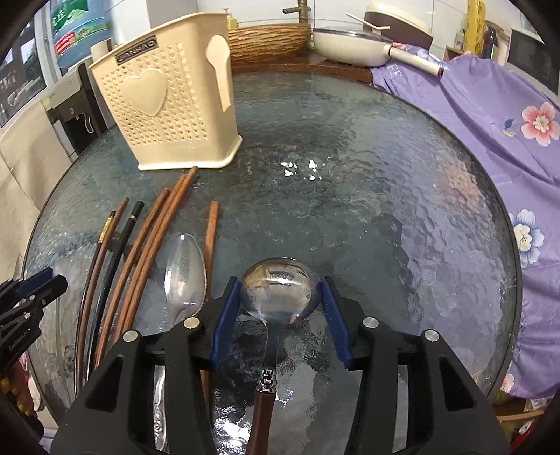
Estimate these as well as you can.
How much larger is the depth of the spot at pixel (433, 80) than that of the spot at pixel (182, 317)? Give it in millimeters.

294 mm

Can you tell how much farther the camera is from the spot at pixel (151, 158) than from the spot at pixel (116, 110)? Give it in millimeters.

59 mm

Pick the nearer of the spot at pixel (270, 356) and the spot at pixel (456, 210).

The spot at pixel (270, 356)

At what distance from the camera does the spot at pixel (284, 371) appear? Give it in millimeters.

104 mm

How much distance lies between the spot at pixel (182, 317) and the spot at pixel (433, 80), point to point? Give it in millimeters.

767 mm

